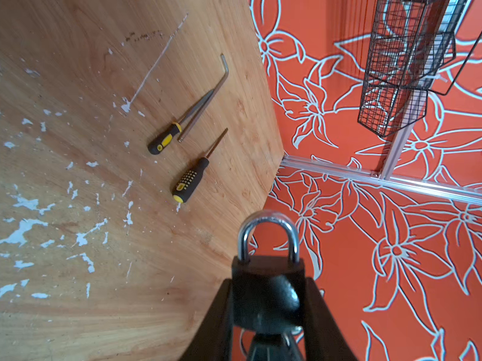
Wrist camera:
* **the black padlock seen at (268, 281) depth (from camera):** 8.4 cm
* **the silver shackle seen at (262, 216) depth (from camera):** 9.0 cm
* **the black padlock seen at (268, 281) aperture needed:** 3.1 cm
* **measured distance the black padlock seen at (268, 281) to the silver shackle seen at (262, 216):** 2.5 cm
